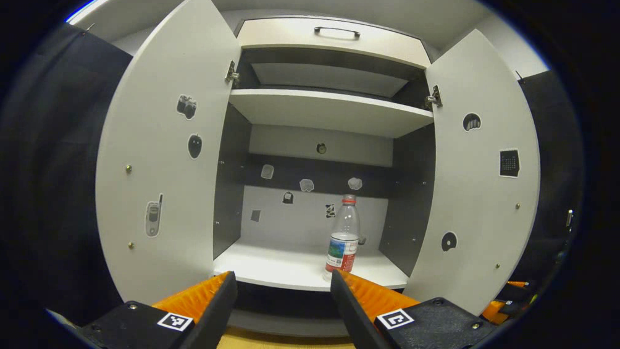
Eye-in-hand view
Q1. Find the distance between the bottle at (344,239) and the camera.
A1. 0.381m

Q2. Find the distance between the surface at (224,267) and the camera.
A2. 0.388m

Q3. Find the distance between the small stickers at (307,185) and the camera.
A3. 0.658m

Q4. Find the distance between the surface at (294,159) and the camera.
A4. 0.663m

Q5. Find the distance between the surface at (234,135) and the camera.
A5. 0.493m

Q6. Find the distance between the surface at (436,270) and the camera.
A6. 0.292m

